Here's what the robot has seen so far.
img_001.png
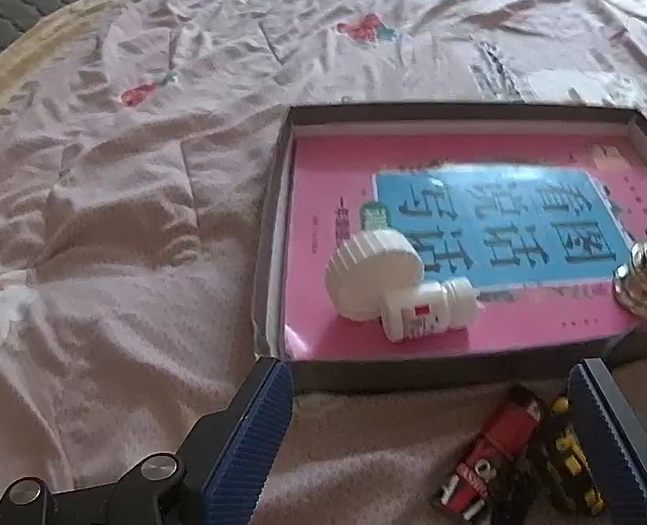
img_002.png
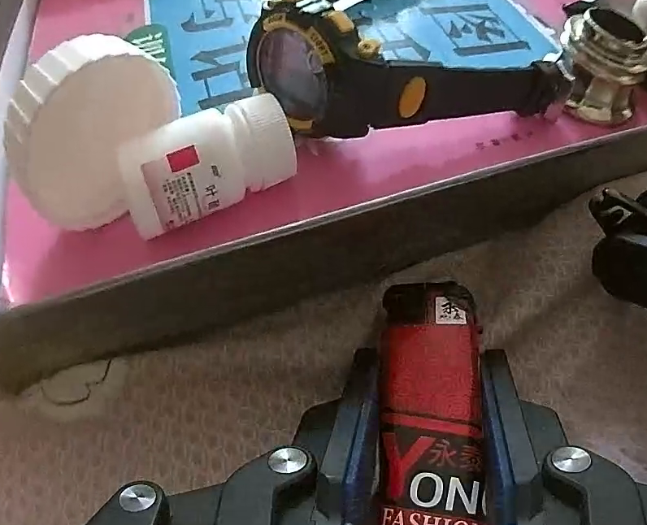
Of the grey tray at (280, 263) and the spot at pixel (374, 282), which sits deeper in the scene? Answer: The spot at pixel (374, 282).
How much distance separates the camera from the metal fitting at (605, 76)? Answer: Roughly 148 mm.
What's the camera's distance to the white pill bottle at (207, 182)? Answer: Roughly 122 mm.
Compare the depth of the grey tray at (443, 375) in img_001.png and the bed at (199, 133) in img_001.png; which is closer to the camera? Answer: The grey tray.
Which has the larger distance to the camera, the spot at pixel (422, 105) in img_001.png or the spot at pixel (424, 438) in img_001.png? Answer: The spot at pixel (422, 105) in img_001.png.
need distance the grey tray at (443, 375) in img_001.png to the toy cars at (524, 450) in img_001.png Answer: Roughly 55 mm.
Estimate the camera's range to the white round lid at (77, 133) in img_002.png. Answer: Roughly 109 mm.
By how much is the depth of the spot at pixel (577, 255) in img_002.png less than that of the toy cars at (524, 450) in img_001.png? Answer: 75 mm.
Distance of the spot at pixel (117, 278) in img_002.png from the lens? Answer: Roughly 96 mm.
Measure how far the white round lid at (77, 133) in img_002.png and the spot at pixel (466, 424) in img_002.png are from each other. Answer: Roughly 111 mm.
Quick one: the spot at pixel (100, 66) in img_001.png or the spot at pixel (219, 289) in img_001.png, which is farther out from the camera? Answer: The spot at pixel (100, 66) in img_001.png.
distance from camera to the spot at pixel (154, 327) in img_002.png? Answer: Roughly 112 mm.
